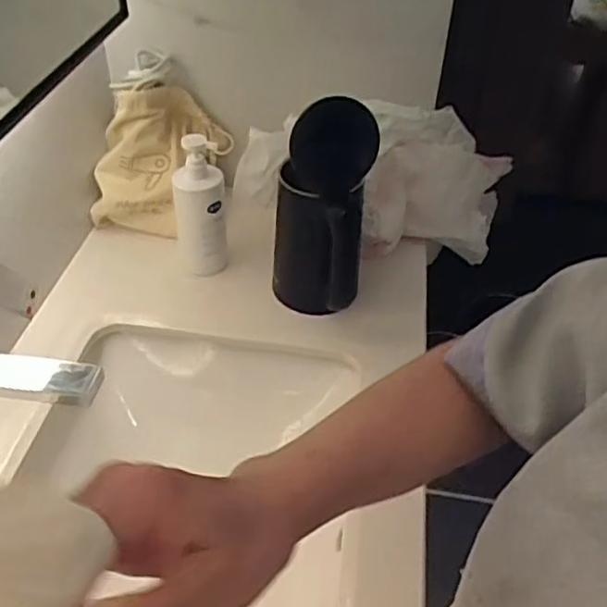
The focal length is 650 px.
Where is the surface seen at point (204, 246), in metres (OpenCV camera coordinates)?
(-0.140, -0.080, 0.908)

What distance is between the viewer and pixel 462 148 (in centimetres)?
98.3

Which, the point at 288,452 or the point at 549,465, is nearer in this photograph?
the point at 549,465

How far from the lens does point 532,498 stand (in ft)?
0.964

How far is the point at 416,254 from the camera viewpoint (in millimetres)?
922

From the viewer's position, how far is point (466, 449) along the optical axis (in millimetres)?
360

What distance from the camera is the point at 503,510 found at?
31.5 centimetres

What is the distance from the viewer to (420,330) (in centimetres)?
83.8

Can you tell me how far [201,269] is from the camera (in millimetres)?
940

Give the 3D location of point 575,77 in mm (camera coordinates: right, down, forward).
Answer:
(907, -755, 2161)

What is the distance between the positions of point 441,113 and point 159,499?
807 millimetres

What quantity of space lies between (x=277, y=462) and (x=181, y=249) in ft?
2.072

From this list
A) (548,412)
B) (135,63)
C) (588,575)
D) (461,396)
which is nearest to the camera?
(588,575)

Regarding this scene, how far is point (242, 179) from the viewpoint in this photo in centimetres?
81.5

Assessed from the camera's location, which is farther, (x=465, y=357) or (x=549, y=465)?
(x=465, y=357)

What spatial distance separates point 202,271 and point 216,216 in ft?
0.357

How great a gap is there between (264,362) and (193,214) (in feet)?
0.733

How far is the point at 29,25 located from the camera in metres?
0.979

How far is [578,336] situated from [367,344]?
537 mm

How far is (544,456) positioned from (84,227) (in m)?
0.813

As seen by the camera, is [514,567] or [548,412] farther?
[548,412]

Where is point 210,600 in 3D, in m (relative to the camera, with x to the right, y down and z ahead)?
(-0.035, 0.113, 0.245)

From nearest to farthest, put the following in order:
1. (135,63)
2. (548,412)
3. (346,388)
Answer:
(548,412) → (346,388) → (135,63)
